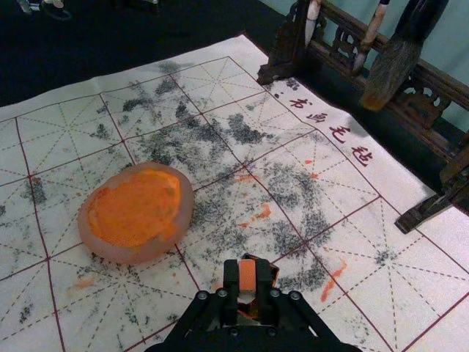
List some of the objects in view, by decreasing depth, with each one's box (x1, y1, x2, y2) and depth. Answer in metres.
1. large calligraphy brush: [305, 0, 322, 47], 0.323 m
2. large calligraphy brush: [352, 0, 390, 76], 0.273 m
3. dark wooden brush stand: [258, 0, 469, 233], 0.254 m
4. orange paint dish: [78, 162, 194, 264], 0.247 m
5. large calligraphy brush: [361, 0, 448, 111], 0.227 m

